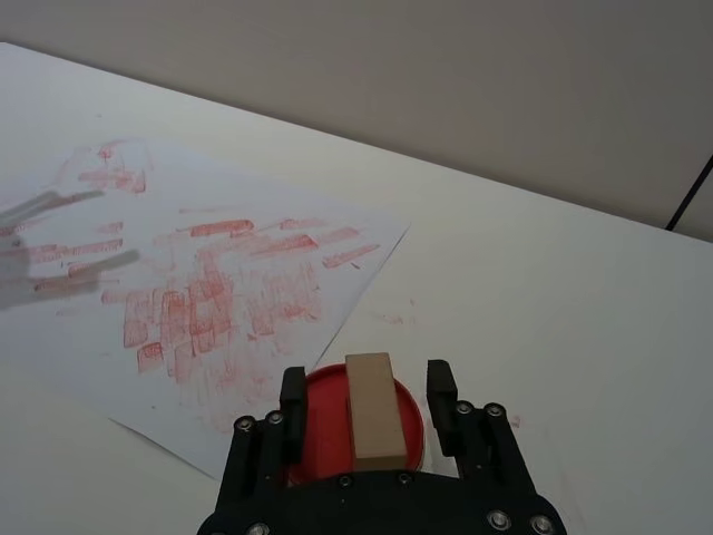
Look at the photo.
Which one is more distant from the lens: point <502, 101> or point <670, 425>?
=> point <502, 101>
What's the distance to point <80, 77> from the camera position, in inches?
=> 18.8 inches
Which sits further from the lens, point <646, 411> or point <683, 284>?
=> point <683, 284>
Please tell me whether point <423, 314> or point <236, 405> is farther from the camera.
=> point <423, 314>
